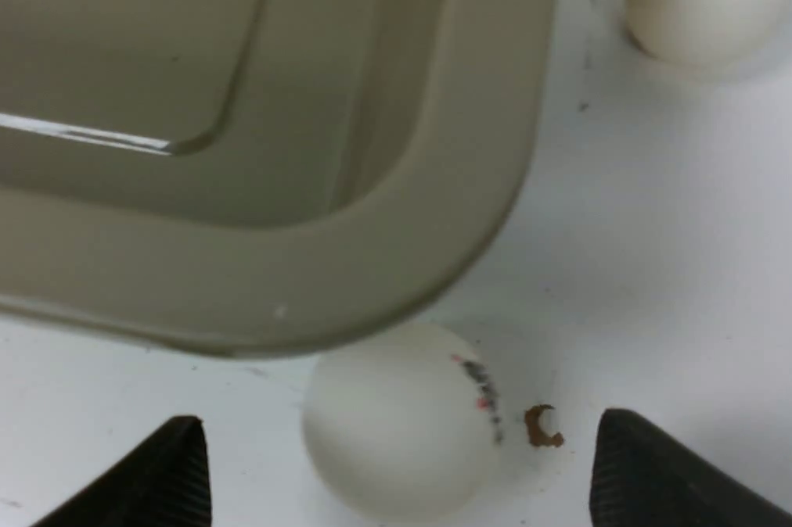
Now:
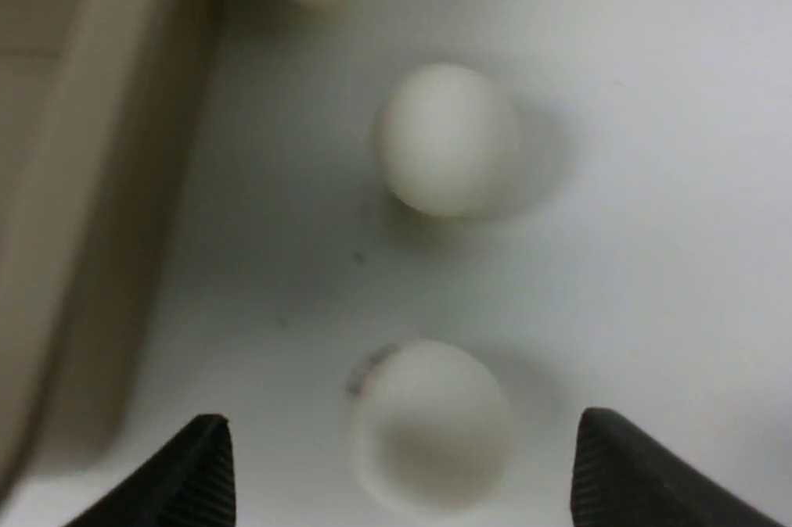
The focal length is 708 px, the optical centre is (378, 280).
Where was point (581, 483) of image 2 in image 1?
on the gripper
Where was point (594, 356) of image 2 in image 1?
out of view
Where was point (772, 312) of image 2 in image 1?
out of view
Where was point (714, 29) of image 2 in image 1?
out of view
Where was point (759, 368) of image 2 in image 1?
out of view
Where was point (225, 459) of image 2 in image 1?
on the gripper
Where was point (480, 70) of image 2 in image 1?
out of view
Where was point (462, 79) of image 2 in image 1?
out of view
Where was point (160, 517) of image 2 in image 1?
on the gripper
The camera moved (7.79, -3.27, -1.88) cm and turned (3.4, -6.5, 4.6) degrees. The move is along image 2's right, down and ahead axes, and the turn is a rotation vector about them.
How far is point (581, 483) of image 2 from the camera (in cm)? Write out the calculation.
In image 1: it moves with the camera, so can't triangulate
Depth by eye ≈ 11.4 cm
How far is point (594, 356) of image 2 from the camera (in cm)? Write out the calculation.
In image 1: out of view, so can't triangulate
Depth by eye ≈ 19.3 cm
